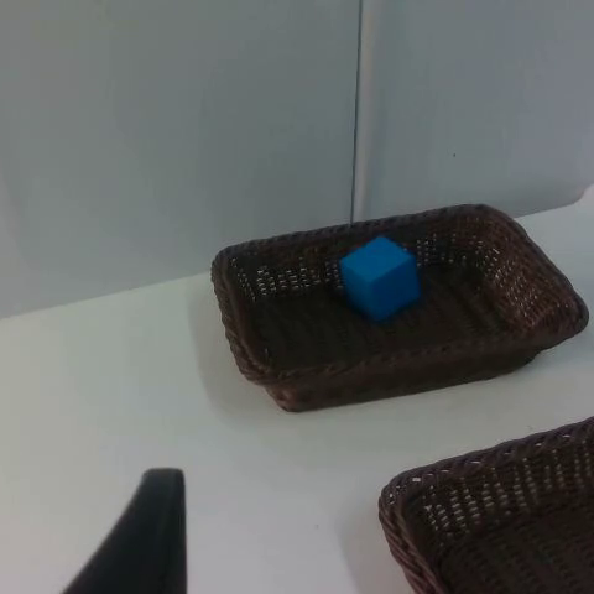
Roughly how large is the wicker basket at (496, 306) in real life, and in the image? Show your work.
Physical span ≈ 29.7 cm
Opposite edges: (226, 335), (564, 276)
Span in pixels = √((564 − 226)² + (335 − 276)²) = 343 px
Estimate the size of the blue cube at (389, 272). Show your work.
Physical span ≈ 7.0 cm
Opposite edges: (348, 297), (415, 258)
Span in pixels = √((415 − 348)² + (297 − 258)²) = 78 px
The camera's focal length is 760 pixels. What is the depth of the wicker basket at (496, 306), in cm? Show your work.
Depth = focal length × physical span ÷ span in pixels = 760 × 29.7 ÷ 343 = 65.8 cm
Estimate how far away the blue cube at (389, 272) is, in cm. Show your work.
Depth = focal length × physical span ÷ span in pixels = 760 × 7.0 ÷ 78 = 68.2 cm
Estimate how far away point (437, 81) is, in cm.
74.0
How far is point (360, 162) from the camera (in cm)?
77.9
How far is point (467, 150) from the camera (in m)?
0.802
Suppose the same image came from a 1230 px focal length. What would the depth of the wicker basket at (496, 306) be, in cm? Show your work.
Depth = focal length × physical span ÷ span in pixels = 1230 × 29.7 ÷ 343 = 106.5 cm
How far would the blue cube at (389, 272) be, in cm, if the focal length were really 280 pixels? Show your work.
Depth = focal length × physical span ÷ span in pixels = 280 × 7.0 ÷ 78 = 25.1 cm
